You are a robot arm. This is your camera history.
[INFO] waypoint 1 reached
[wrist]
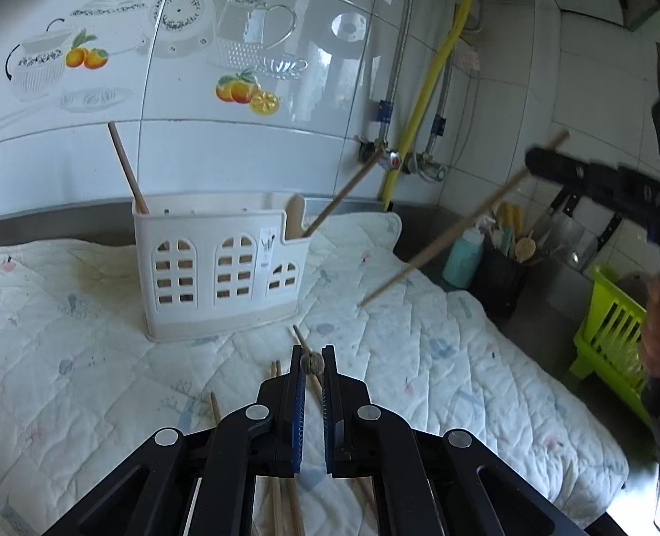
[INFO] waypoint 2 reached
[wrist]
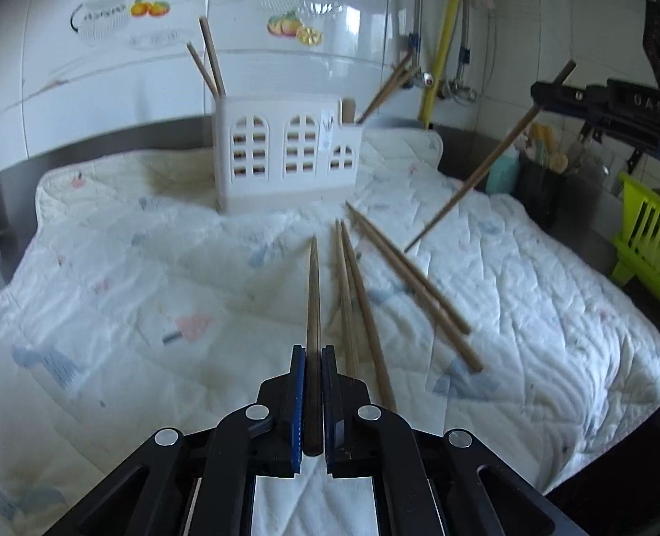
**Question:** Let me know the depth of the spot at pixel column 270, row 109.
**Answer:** 0.287 meters

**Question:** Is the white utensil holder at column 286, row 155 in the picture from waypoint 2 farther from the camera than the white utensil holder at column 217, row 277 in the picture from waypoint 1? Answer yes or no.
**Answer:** yes

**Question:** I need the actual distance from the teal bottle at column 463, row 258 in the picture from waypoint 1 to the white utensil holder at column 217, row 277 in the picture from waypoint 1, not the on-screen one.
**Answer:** 0.483 meters

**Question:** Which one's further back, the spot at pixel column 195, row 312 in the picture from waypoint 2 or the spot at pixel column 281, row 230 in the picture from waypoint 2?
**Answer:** the spot at pixel column 281, row 230 in the picture from waypoint 2

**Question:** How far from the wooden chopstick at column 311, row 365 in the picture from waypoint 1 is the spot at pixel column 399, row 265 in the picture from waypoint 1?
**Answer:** 0.500 meters

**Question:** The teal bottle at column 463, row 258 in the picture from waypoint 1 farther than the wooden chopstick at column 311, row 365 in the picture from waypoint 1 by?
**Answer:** 0.448 meters

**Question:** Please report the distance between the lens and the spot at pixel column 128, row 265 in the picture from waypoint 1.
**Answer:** 0.329 meters

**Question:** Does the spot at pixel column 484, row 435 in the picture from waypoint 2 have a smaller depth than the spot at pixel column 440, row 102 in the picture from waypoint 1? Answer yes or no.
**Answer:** yes

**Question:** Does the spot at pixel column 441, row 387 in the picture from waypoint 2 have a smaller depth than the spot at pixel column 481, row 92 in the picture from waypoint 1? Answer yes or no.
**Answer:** yes

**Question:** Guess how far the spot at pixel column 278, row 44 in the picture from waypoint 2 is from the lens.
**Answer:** 0.380 meters

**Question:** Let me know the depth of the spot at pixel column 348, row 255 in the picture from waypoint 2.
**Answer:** 0.277 meters

